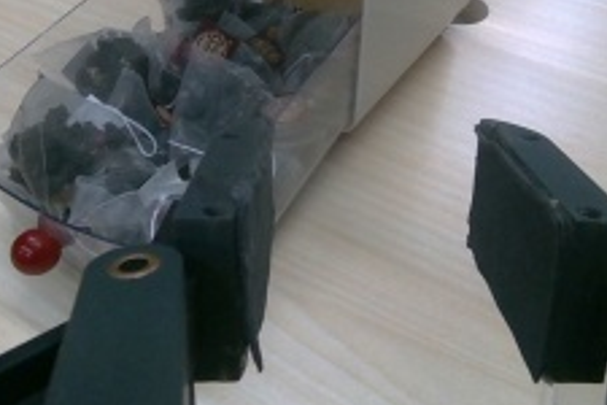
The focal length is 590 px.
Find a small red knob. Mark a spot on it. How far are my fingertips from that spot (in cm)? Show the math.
Where the fingertips would meet: pixel (366, 158), depth ≈ 11.2 cm
Small red knob: pixel (36, 249), depth ≈ 21.3 cm
Ahead = object depth − fingertip depth = 21.3 − 11.2 = 10.1 cm
Right of the fingertips ≈ -11.2 cm
Down from the fingertips ≈ 3.9 cm
Straight-line distance = √(ahead² + right² + down²) = √(10.1² + (-11.2)² + 3.9²) = 15.6 cm
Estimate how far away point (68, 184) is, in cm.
21.7
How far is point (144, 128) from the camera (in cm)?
25.3
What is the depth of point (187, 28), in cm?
26.9
